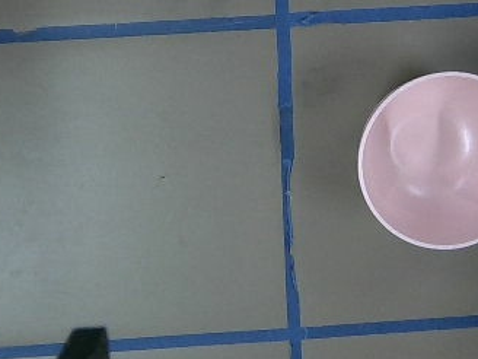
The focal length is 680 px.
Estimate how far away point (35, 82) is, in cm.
47.6
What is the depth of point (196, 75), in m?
0.48
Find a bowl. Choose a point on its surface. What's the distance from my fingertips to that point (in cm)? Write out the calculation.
Where the fingertips would meet: pixel (311, 339), depth ≈ 16.0 cm
Bowl: pixel (448, 151), depth ≈ 49.1 cm
Forward = object depth − fingertip depth = 49.1 − 16.0 = 33.1 cm
Right of the fingertips ≈ 12.4 cm
Down from the fingertips ≈ -1.8 cm
Distance = √(forward² + right² + down²) = √(33.1² + 12.4² + (-1.8)²) = 35.4 cm
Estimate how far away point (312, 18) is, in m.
0.48
